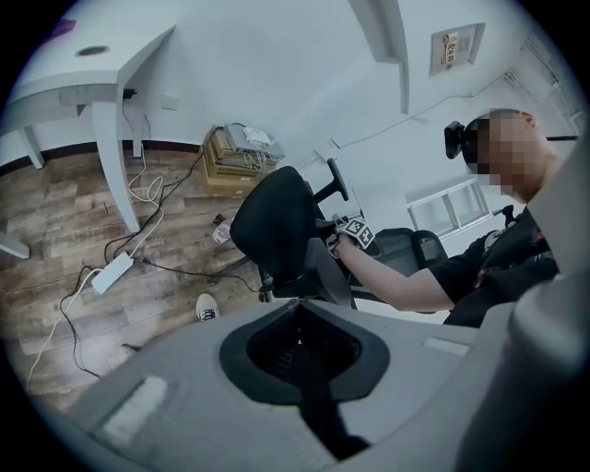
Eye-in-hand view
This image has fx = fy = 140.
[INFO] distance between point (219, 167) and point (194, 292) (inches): 28.2
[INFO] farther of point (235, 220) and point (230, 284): point (230, 284)
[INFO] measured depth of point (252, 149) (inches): 29.3
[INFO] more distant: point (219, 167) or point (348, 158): point (348, 158)
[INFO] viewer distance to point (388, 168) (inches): 44.4
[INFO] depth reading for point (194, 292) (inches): 23.6
